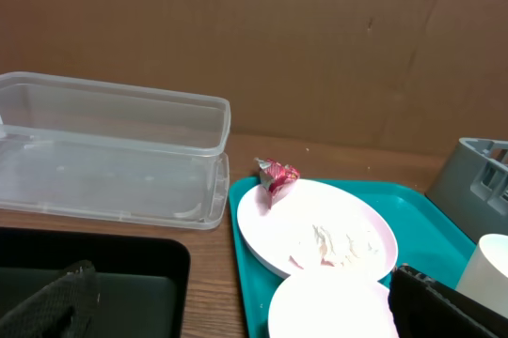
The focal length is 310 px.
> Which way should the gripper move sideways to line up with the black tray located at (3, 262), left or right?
Left
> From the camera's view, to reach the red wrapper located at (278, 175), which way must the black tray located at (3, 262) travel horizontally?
Right
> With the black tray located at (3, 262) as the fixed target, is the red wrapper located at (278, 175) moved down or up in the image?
Down
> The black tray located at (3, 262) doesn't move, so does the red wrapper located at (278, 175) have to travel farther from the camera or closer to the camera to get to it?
Closer
